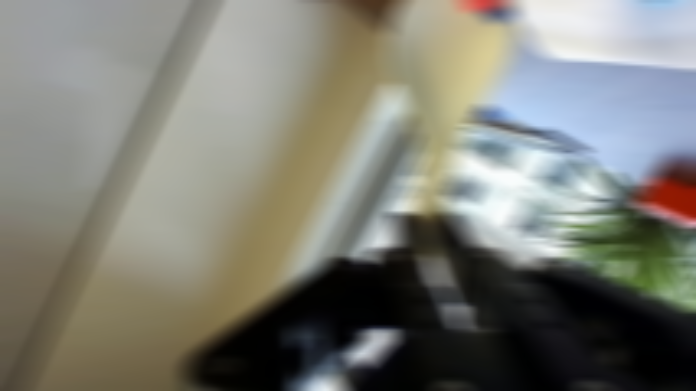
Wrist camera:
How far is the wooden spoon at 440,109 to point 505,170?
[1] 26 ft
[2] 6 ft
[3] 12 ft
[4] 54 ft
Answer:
3
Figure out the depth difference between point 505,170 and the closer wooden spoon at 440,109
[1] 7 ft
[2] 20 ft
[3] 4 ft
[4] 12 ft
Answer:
4
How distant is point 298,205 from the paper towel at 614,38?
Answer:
5 ft
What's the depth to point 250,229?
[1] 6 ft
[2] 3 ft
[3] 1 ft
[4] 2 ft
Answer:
1
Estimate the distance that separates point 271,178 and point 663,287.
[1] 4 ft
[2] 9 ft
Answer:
1
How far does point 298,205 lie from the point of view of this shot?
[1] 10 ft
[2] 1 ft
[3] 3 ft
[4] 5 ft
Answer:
4
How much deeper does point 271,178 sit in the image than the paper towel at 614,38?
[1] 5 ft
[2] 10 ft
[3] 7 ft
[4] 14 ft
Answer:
1
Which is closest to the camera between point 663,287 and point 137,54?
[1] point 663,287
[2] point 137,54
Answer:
1
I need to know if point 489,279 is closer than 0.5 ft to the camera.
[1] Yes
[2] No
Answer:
1
